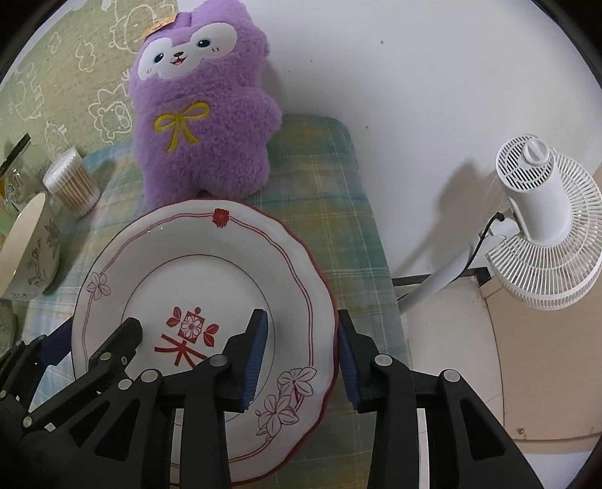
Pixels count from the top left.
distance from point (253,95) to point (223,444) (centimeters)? 20.3
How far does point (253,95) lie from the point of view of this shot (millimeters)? 145
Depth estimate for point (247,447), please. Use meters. 0.081
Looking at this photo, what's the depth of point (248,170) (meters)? 0.167
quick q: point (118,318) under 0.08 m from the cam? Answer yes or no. No.
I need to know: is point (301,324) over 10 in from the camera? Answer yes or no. No.
